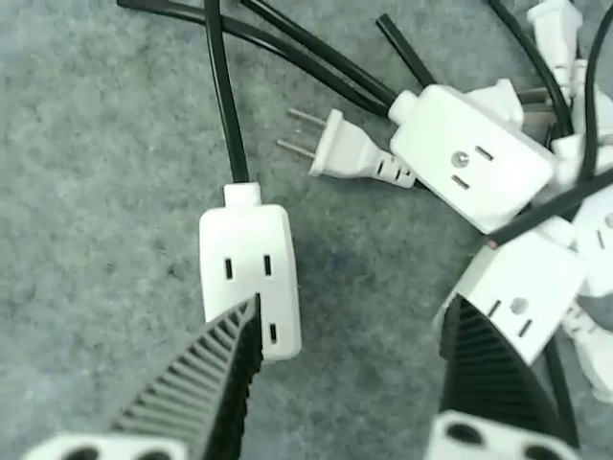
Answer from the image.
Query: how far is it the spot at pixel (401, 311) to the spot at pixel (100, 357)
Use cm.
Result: 11.1 cm.
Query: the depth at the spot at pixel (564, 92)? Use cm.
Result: 16.9 cm.
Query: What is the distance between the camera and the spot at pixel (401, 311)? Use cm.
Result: 16.7 cm.
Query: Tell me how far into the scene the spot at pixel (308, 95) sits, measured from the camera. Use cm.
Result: 17.3 cm.
